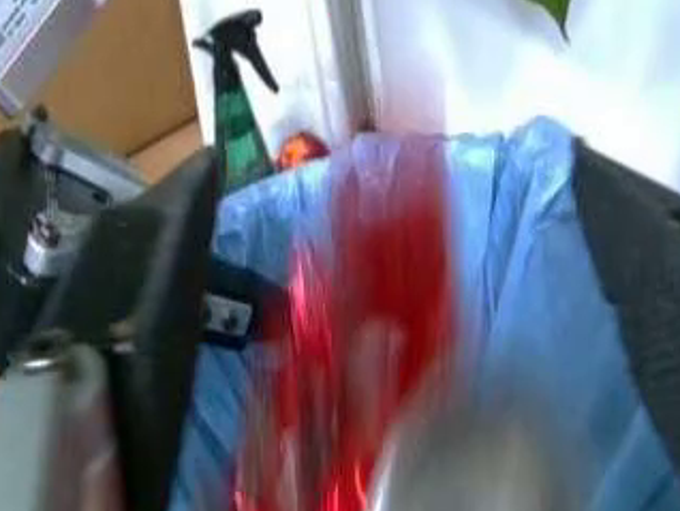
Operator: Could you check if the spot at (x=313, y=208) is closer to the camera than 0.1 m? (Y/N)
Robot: N
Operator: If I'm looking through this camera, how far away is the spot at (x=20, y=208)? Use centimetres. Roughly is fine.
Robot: 20 cm
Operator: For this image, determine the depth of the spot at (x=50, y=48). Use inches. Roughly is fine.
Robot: 7 in
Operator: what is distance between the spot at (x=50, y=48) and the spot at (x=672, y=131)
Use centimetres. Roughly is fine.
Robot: 42 cm
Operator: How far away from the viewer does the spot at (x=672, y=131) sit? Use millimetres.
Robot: 468 mm
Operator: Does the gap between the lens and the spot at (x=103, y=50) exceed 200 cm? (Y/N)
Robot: N
